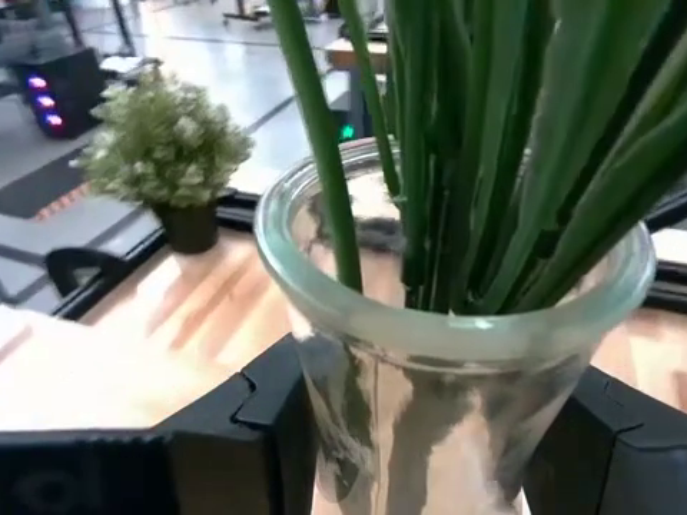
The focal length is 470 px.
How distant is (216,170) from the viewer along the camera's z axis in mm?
541

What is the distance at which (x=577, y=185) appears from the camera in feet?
0.172

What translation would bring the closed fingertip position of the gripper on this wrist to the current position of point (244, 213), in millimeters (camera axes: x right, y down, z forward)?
(-165, -85, 598)

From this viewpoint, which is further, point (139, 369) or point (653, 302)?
point (653, 302)

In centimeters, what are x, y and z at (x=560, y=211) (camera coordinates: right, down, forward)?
(2.6, -0.6, 5.5)

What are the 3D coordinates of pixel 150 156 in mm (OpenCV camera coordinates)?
(-207, -109, 517)

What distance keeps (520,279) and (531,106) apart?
0.023 meters

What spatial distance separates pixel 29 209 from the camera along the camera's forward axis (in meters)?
2.418

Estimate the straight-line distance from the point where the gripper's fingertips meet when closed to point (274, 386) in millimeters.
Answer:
47

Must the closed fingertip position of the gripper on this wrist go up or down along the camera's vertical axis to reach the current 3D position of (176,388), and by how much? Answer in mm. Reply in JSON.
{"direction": "down", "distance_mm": 57}

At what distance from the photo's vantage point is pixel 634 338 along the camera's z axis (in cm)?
47.9

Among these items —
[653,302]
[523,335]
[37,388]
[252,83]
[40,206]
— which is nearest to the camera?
[523,335]

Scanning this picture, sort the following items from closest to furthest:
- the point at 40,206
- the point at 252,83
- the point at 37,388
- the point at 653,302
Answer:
1. the point at 37,388
2. the point at 653,302
3. the point at 40,206
4. the point at 252,83

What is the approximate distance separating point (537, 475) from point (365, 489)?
0.031 m

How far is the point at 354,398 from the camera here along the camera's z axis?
62 millimetres

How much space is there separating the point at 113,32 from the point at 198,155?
4.146 m

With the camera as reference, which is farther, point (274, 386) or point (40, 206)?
point (40, 206)

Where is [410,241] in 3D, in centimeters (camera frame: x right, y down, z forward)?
(1.0, -0.3, 7.1)

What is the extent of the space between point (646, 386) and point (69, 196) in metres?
2.730

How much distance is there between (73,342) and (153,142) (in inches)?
10.70

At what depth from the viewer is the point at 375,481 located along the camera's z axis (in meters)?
0.072

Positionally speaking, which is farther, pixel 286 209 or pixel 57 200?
pixel 57 200

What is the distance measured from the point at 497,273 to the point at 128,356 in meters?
0.289

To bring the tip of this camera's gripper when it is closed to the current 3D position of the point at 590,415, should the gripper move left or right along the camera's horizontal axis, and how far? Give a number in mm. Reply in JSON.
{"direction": "right", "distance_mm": 17}

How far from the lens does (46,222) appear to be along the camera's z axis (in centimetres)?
230.5

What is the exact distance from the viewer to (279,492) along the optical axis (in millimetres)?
65

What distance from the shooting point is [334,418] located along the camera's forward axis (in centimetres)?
6.9
